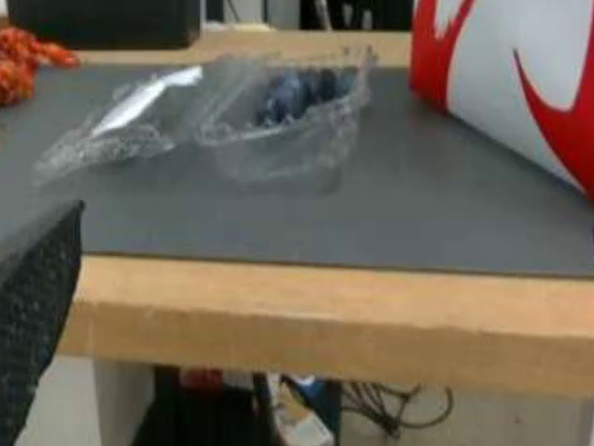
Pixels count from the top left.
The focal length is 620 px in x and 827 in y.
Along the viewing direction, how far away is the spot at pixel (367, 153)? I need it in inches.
Roughly 16.3 in from the viewpoint.
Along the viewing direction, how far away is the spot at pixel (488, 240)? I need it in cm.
The spot at pixel (488, 240) sits about 30.4 cm away.
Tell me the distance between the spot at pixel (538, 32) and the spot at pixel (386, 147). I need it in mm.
The distance is about 113 mm.
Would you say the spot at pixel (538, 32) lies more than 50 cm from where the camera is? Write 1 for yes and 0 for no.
0
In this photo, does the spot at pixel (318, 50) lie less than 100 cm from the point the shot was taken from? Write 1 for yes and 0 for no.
1
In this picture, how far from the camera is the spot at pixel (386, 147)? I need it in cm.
42.5 cm from the camera.
